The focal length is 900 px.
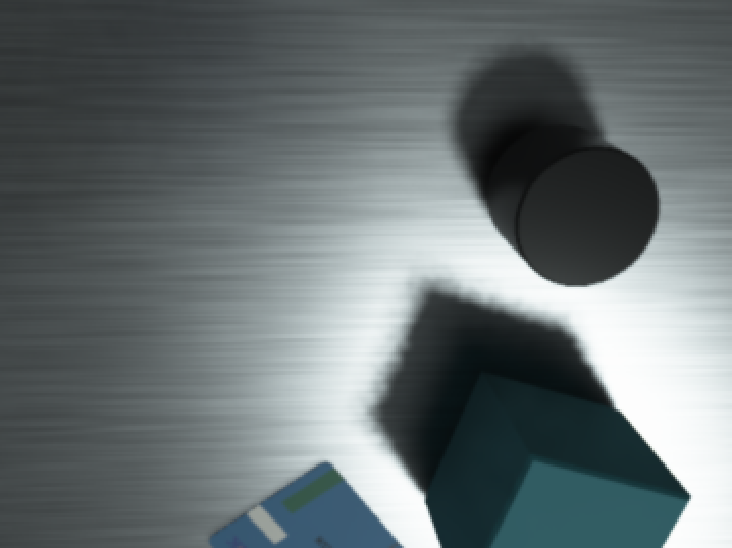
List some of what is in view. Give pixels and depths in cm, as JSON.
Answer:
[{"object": "cylinder", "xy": [573, 204], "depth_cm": 26.0}, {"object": "cube", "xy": [551, 506], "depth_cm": 26.8}]

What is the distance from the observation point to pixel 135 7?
0.252 metres

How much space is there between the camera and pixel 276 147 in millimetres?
272

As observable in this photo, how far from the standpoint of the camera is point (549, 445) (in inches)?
10.72

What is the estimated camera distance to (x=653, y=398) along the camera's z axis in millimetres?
325

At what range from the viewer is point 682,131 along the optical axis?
0.952 feet

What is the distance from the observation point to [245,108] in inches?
10.50
